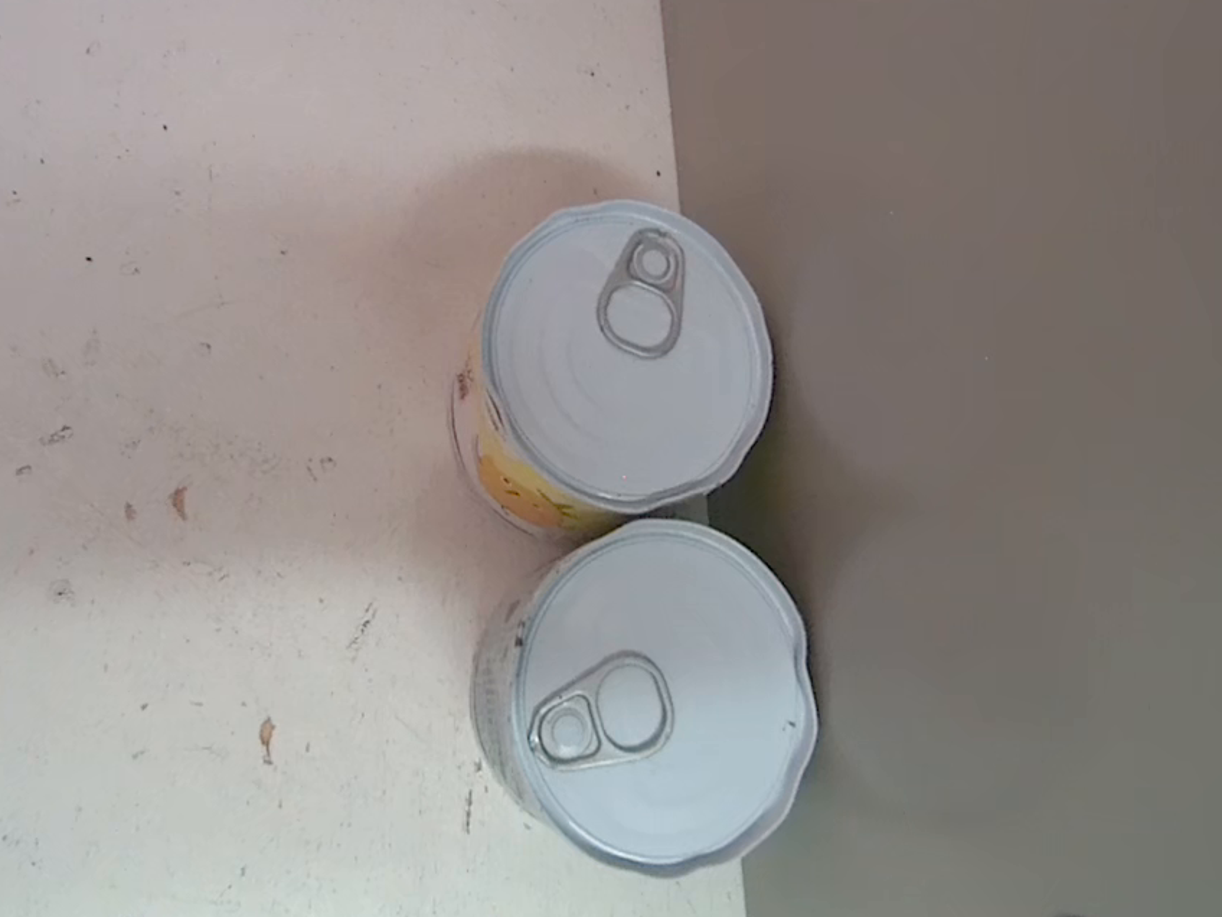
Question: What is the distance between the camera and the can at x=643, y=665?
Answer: approx. 8.7 in

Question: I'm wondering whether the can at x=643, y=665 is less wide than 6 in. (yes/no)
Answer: yes

